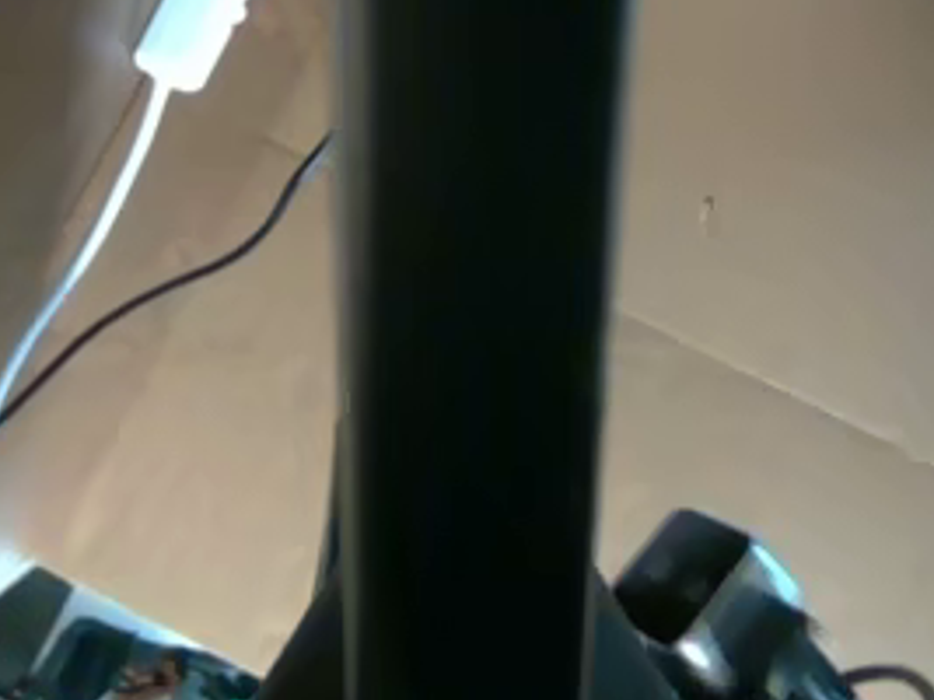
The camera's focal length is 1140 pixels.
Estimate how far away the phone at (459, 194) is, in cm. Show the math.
Real span ≈ 1.2 cm
Endpoints: (344, 193), (613, 197)
Span in the image = sqrt((613 - 344)^2 + (197 - 193)^2) = 269 px
Distance from the camera = focal length * real span / span in the image = 1140 * 1.2 / 269 = 5.1 cm
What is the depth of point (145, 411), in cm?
97.6
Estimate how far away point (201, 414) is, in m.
0.977
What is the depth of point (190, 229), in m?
0.851
